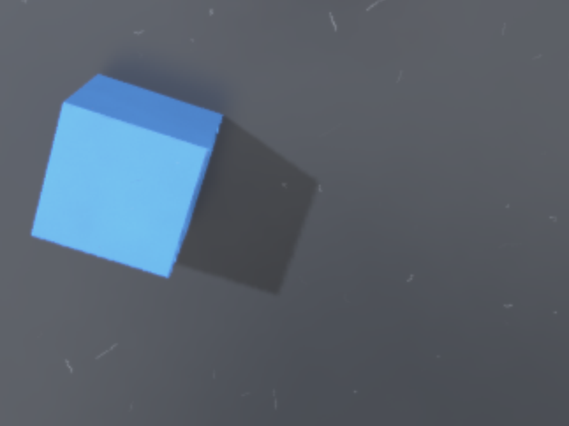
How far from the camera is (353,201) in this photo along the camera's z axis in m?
0.357

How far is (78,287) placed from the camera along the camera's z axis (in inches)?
14.77

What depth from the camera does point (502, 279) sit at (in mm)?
367

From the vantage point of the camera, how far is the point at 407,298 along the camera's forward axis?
372 millimetres

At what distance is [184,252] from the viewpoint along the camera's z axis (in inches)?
14.48

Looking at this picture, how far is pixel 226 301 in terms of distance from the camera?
0.375 m

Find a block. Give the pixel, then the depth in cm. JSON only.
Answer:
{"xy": [125, 173], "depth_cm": 30.1}

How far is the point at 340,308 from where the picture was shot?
37.5cm
